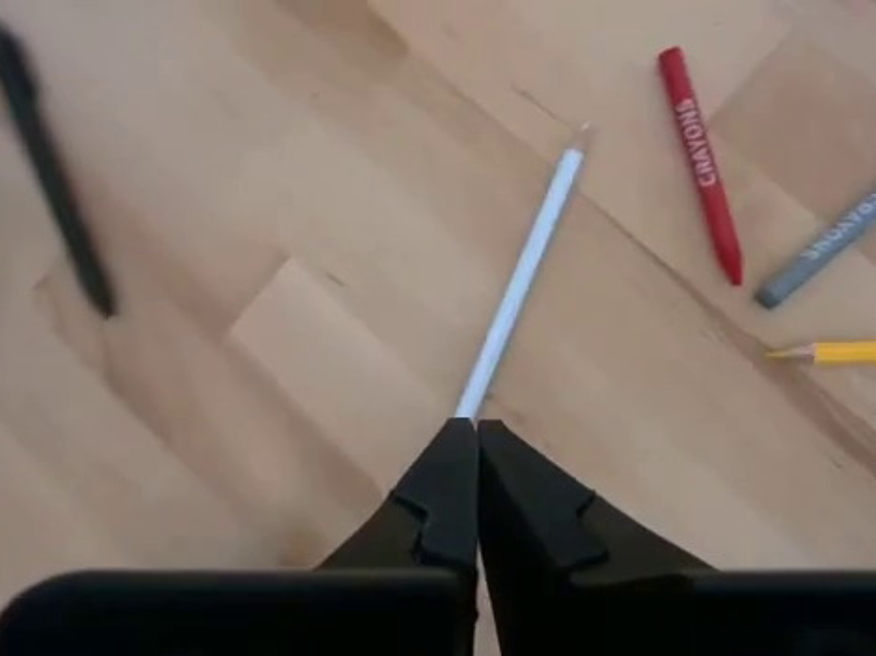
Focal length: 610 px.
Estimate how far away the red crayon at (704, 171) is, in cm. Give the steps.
Physical size ~ 8.7 cm
Opposite edges: (668, 51), (739, 283)
Size in pixels = sqrt((739 - 668)**2 + (283 - 51)**2) = 243 px
Distance from the camera = focal length * physical size / size in pixels = 610 * 8.7 / 243 = 21.8 cm
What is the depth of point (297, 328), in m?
0.24
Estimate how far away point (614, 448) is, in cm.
22.0
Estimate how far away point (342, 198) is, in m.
0.24
